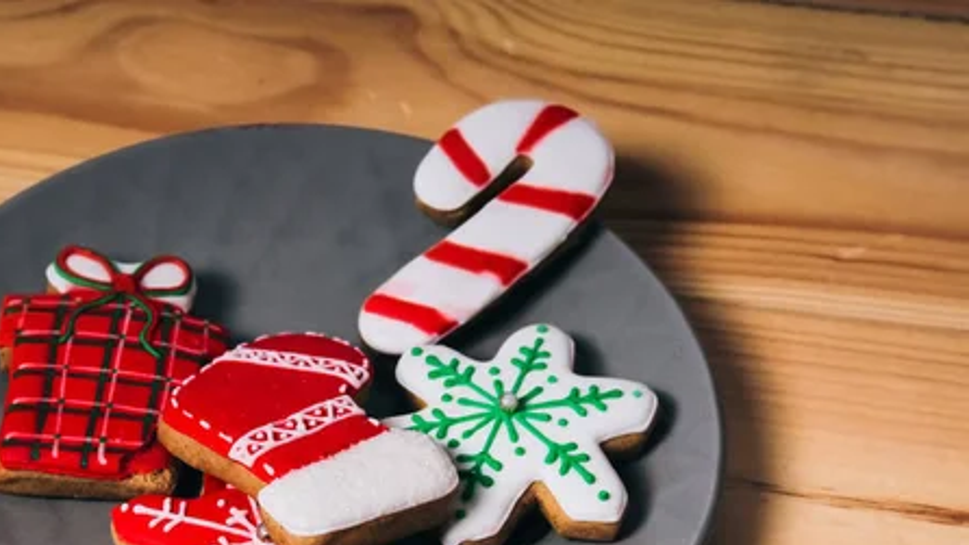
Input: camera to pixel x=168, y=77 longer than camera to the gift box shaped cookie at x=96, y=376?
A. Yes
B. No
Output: A
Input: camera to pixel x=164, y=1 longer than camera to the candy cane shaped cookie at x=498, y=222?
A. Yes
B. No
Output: A
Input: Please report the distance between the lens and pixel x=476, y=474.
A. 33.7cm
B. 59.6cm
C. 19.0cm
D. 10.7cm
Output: B
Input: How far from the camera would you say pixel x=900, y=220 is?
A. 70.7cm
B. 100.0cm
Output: A
